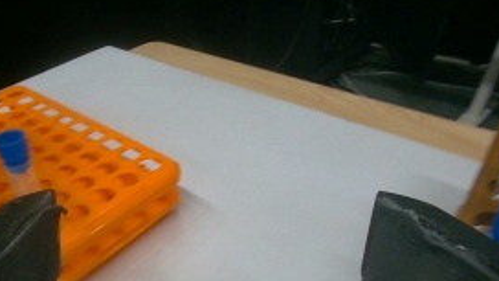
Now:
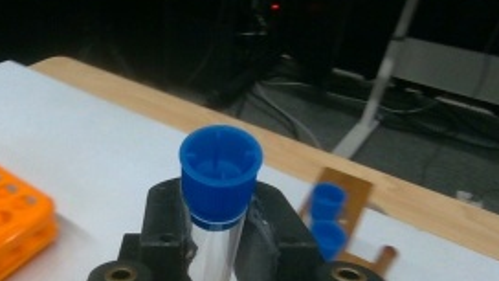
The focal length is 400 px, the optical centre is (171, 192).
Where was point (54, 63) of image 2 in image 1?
[151, 47]
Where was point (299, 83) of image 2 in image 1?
[392, 72]
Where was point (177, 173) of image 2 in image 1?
[295, 145]
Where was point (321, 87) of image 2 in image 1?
[421, 74]
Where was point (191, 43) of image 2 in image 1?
[275, 33]
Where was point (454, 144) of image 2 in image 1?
out of view
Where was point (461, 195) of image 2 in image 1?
out of view
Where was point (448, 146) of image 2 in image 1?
out of view
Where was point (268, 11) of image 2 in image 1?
out of view
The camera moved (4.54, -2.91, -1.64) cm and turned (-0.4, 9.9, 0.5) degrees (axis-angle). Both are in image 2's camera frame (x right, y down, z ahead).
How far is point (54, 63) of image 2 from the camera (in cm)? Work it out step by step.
Match in image 1: (151, 47)
Lens distortion: small
Without the rotation = (151, 47) rotated by (0.4, -9.9, -0.5) degrees = (79, 41)
Shift in x = 79 - 54 = 25 px
Pixels from centre = 79 - 171 = -92 px
Depth = (focal length · move right - pixels from centre · move ahead) / shift = (400 · 4.54 - (-92) · (-1.64)) / 25 = (1816 - 150.88) / 25 = 1665.12 / 25 = 66.6 cm
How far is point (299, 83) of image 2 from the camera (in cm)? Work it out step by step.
Match in image 1: (392, 72)
Lens distortion: small
Without the rotation = (392, 72) rotated by (0.4, -9.9, -0.5) degrees = (308, 76)
Shift in x = 308 - 299 = 9 px, too small to triangulate
Depth by eye ≈ 200.3 cm
